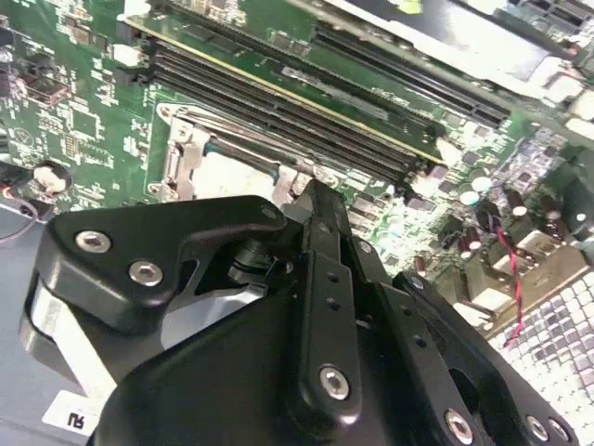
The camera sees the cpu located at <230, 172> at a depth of 20.2 centimeters.
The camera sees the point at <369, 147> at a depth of 18.0 centimeters.
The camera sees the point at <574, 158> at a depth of 17.0 centimeters.
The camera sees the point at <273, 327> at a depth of 8.0 centimeters.
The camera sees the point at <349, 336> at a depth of 7.7 centimeters.
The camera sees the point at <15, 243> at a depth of 24.2 centimeters.
